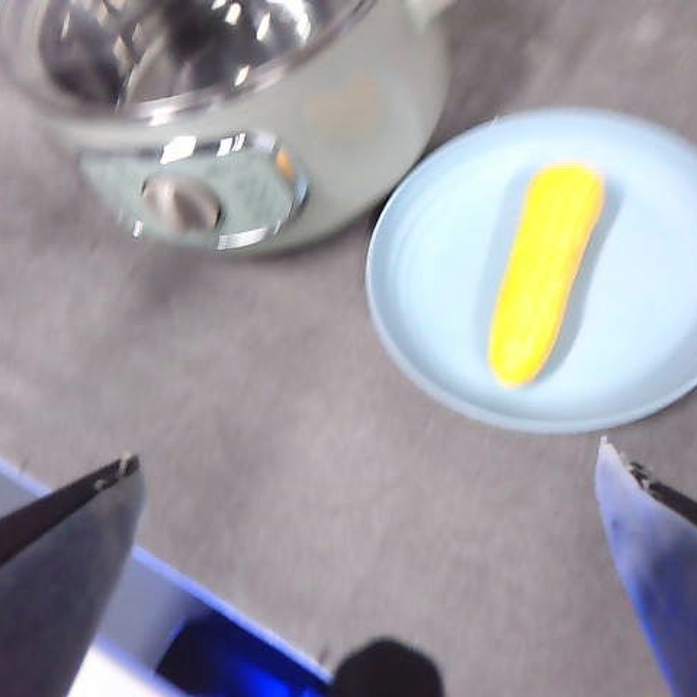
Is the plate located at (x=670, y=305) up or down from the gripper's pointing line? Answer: down
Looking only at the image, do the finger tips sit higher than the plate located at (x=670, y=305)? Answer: no
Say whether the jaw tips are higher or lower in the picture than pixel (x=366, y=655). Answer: higher
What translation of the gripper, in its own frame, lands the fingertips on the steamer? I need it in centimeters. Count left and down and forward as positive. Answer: 6.7, -5.5, 21.8
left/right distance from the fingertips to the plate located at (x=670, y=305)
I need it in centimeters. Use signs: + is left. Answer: -15.8
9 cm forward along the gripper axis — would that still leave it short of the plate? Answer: yes
